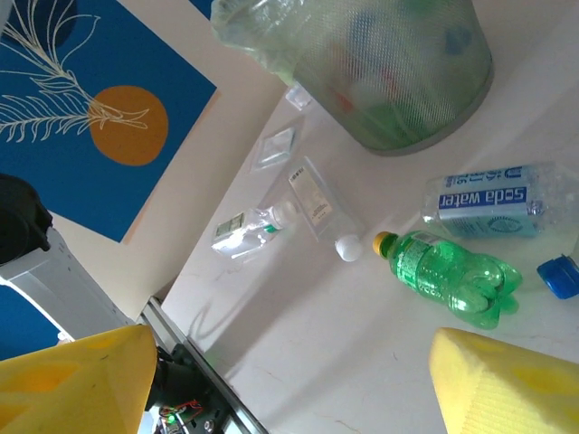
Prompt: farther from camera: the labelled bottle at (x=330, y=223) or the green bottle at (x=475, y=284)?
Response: the labelled bottle

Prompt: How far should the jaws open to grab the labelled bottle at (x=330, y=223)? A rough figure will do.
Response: 49 mm

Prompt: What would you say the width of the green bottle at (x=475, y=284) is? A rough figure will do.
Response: 55 mm

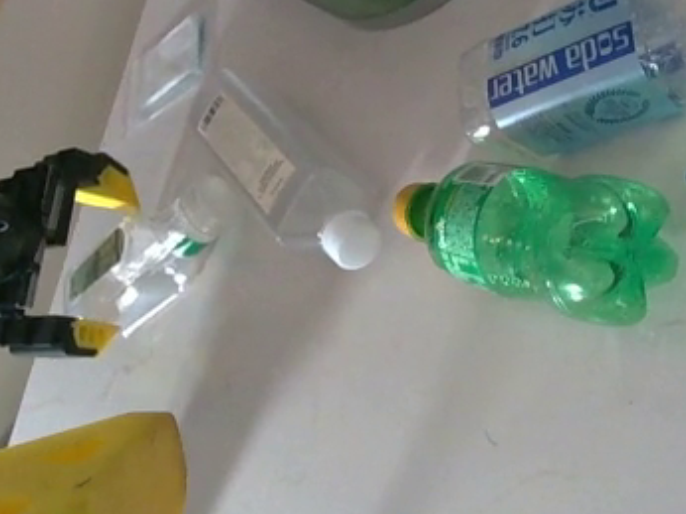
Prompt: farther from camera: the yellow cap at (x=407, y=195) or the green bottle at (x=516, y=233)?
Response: the yellow cap

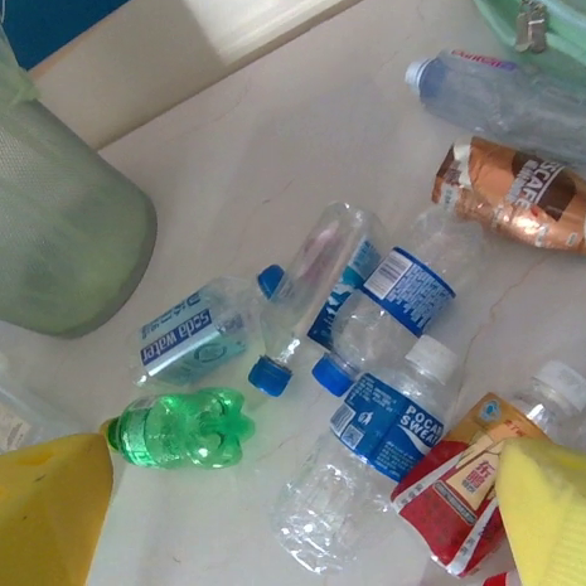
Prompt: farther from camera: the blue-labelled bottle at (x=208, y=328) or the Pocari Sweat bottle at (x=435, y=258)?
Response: the blue-labelled bottle

